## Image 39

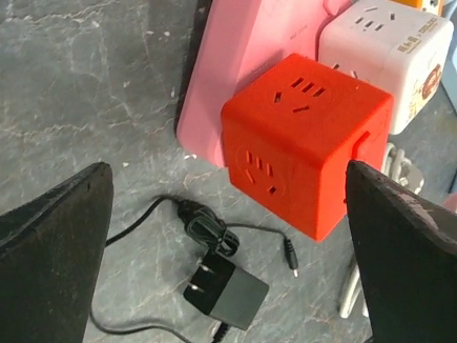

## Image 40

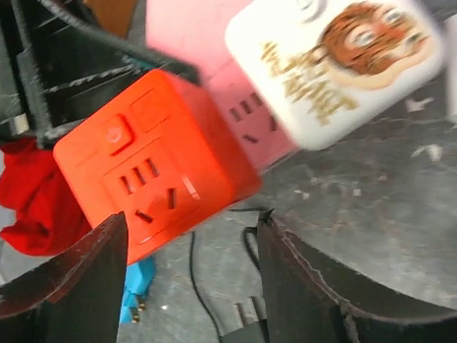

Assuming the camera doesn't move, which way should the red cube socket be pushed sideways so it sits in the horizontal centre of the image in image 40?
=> right
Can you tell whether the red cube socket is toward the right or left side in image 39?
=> right
